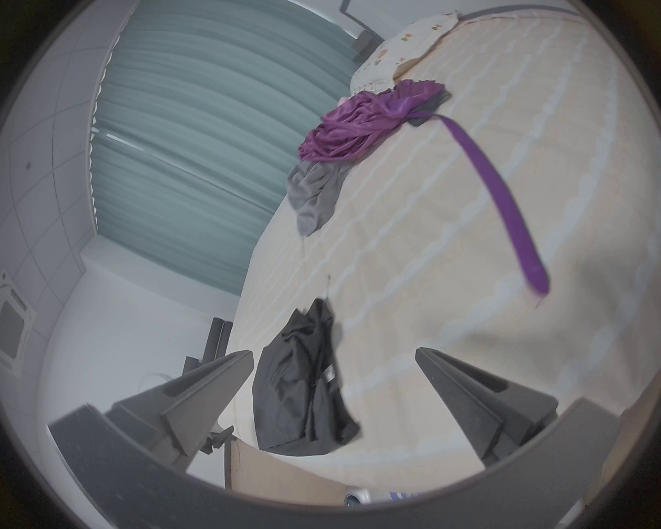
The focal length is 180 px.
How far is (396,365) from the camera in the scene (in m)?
0.148

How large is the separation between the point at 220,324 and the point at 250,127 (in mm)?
2438

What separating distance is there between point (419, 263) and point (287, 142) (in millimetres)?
1598

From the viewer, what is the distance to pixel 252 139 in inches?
48.85

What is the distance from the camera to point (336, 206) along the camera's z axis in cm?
39.5

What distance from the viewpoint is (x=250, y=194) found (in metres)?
1.589

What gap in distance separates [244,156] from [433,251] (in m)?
1.729

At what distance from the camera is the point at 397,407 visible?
0.125m

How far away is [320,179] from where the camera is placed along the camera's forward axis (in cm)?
40.4

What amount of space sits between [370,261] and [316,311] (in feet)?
0.371

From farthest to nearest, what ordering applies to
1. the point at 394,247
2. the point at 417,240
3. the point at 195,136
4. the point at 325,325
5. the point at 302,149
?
the point at 195,136 > the point at 302,149 > the point at 325,325 > the point at 394,247 > the point at 417,240

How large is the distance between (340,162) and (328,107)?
1231 millimetres

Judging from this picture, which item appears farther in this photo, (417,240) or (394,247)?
(394,247)

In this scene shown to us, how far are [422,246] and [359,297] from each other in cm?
10.0

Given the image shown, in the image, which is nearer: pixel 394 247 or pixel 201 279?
pixel 394 247

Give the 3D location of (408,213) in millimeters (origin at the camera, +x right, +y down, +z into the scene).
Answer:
(98, -65, 209)

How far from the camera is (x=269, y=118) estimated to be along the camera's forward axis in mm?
1140

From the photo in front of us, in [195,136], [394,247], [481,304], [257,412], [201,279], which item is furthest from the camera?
[201,279]

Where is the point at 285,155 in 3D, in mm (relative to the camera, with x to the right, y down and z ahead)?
(-385, -951, 1383)

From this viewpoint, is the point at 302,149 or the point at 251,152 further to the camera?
the point at 251,152

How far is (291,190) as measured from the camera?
0.421 metres

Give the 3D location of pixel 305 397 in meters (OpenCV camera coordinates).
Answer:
(-0.034, 0.179, 0.206)

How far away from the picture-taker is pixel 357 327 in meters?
0.208
